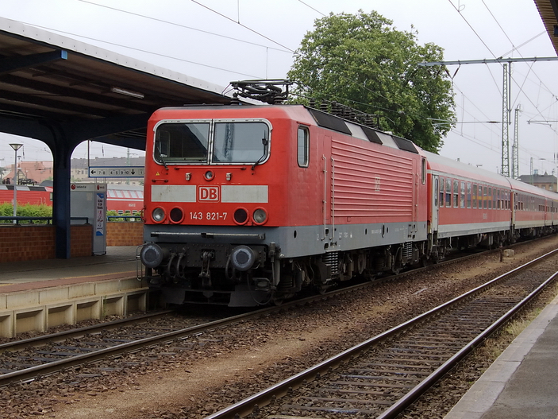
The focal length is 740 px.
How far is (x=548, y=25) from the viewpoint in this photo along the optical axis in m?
10.8

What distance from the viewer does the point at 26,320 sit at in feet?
35.6

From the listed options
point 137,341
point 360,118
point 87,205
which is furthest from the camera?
point 87,205

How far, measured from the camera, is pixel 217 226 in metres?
12.0

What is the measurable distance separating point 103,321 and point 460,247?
19.0 m

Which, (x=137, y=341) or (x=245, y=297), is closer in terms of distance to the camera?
(x=137, y=341)

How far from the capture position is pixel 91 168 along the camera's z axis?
77.5 ft

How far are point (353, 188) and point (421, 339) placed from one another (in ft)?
14.7

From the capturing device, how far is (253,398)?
274 inches

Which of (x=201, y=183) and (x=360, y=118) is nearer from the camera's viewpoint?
(x=201, y=183)

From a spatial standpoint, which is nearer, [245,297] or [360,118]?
[245,297]

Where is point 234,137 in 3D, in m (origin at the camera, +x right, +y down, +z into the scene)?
(-0.73, -1.19, 12.11)

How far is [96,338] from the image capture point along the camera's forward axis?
34.3 feet

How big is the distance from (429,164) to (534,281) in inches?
176

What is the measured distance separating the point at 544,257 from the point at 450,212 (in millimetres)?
5581

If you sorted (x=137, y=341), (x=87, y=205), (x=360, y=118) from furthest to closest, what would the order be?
1. (x=87, y=205)
2. (x=360, y=118)
3. (x=137, y=341)

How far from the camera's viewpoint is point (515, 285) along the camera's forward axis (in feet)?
61.0

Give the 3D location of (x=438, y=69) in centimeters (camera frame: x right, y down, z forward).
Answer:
(827, -726, 3854)

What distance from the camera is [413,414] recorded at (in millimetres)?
6978

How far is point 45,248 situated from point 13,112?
3.75 meters

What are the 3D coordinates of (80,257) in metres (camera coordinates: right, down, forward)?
(-5.56, 1.33, 20.56)

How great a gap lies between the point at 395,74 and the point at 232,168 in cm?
2721

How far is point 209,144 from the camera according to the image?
12227mm
